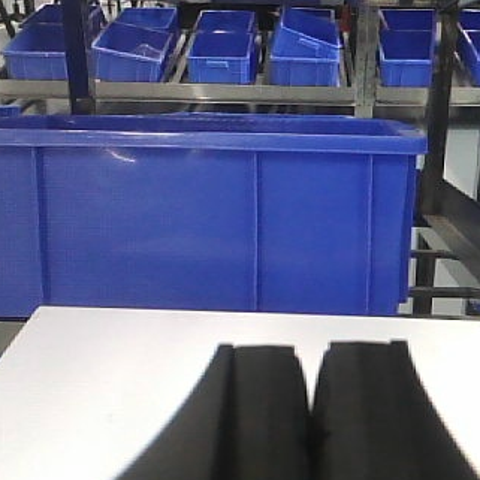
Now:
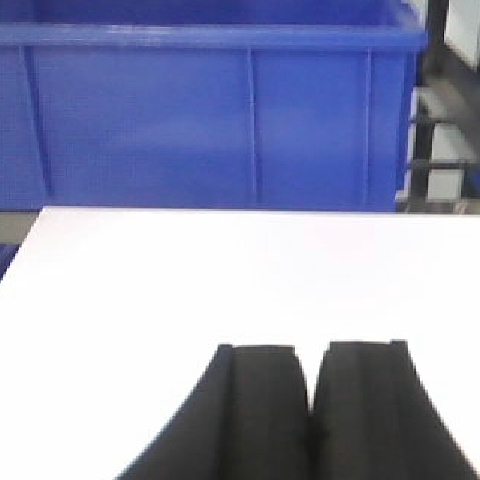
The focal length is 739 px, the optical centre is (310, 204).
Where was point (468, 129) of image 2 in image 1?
[469, 260]
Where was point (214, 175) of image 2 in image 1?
[215, 281]
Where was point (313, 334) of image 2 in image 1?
hidden
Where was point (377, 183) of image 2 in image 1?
[380, 291]
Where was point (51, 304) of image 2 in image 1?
[39, 396]
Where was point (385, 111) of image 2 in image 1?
[387, 217]
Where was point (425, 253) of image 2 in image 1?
[430, 353]
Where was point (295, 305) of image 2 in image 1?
hidden
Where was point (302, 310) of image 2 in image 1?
hidden
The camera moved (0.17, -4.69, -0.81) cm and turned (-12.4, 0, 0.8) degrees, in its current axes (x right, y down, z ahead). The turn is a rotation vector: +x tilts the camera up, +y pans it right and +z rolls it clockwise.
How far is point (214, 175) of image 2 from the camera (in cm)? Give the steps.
In image 1: (215, 281)
Lens distortion: small
Without the rotation = (215, 281) rotated by (12.4, 0, -0.8) degrees = (215, 122)
Parallax in y = 122 - 175 = -53 px
Pixels from centre = 122 - 204 = -82 px
Depth = (focal length * move down - pixels from centre * move ahead) / parallax = (739 * (-4.69) - (-82) * (-0.81)) / (-53) = (-3465.91 - 66.42) / (-53) = -3532.33 / (-53) = 66.6 cm
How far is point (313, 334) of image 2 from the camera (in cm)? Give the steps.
In image 1: hidden, so can't triangulate
Estimated depth: about 47.6 cm
